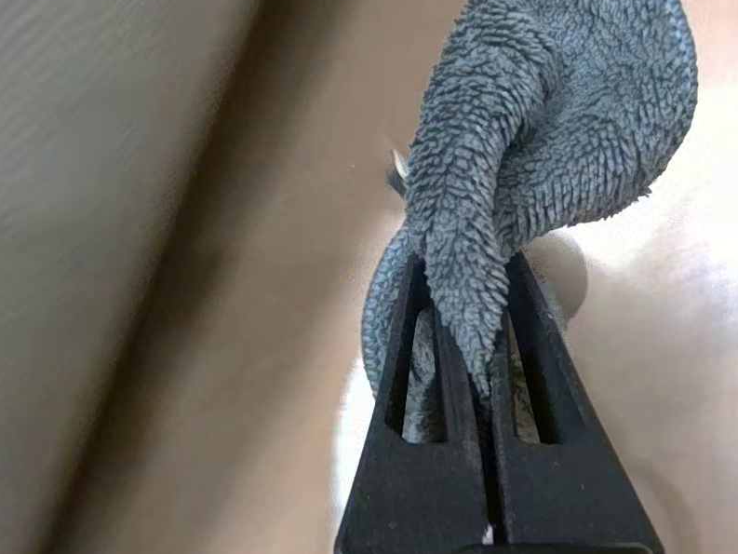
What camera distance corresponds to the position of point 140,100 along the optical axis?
0.227 m

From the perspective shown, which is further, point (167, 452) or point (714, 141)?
point (167, 452)

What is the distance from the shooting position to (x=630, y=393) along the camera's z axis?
20.2 centimetres

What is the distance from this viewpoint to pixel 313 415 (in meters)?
0.251

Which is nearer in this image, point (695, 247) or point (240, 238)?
point (695, 247)

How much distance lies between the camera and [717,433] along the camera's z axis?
19.0 cm

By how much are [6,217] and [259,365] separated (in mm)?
109

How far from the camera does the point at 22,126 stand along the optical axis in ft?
0.649

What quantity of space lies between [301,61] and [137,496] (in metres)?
0.210

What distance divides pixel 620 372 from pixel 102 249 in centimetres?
20.2

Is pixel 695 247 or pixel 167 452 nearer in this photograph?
pixel 695 247

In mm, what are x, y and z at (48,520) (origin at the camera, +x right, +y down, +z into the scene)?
(-148, 113, 290)

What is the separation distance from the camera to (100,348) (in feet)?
0.883

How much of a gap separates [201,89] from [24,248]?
0.089 meters

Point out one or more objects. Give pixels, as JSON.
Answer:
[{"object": "cloth", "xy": [554, 98]}]

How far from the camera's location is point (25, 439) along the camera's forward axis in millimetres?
258

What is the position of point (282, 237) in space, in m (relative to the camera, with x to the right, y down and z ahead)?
(-0.037, -0.017, 0.268)

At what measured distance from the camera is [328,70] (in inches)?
10.65
